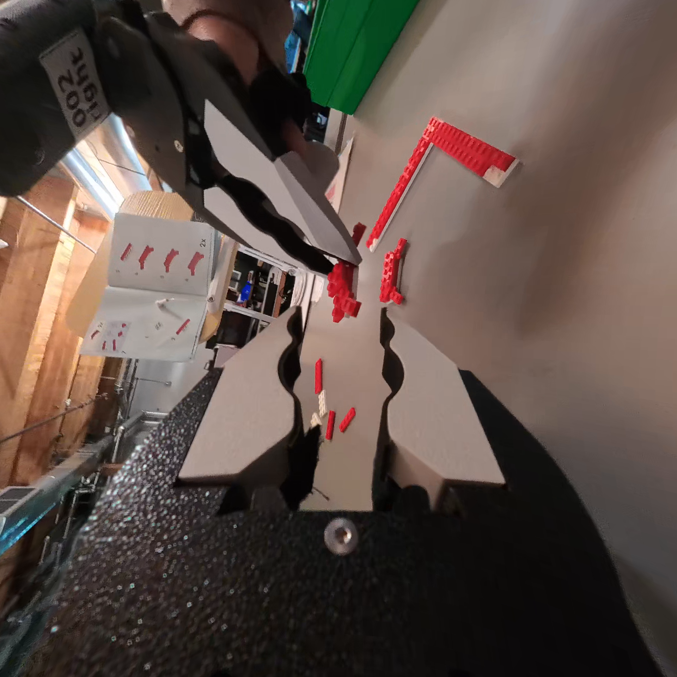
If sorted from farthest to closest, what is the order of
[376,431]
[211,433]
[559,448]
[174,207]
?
[174,207]
[376,431]
[559,448]
[211,433]

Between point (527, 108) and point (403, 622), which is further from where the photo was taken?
point (527, 108)

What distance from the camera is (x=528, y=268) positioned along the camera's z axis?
14.5 cm

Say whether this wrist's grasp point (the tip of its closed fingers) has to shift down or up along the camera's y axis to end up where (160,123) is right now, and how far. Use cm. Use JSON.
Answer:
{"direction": "up", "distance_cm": 9.8}

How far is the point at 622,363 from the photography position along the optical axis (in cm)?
10.4

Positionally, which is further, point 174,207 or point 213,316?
point 174,207

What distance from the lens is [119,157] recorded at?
3750 mm

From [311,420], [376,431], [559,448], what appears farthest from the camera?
[311,420]

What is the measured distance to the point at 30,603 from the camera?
4.32 metres

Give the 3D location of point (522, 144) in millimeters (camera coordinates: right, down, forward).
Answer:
(107, -113, 165)

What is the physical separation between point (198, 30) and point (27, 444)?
6.26m

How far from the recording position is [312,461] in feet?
1.16

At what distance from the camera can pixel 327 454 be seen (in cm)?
32.6

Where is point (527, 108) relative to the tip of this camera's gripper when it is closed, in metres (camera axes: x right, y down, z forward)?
(0.111, -0.120, 0.015)

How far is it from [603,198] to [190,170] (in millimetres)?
208

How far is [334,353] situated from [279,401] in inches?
11.36

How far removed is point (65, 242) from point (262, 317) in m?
4.84

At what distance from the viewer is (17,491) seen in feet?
10.80

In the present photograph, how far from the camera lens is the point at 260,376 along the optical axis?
90 mm

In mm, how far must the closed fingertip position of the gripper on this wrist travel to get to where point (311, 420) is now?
271

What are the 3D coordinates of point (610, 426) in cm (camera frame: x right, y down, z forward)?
(9.9, 3.2, 10.4)

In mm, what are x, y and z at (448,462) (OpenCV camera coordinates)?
(26, 29, 66)

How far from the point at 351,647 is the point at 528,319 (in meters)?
0.15

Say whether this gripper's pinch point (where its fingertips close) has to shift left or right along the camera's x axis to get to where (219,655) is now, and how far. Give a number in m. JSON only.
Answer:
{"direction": "left", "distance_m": 0.016}

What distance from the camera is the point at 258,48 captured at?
0.15m

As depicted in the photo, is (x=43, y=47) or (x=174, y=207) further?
(x=174, y=207)
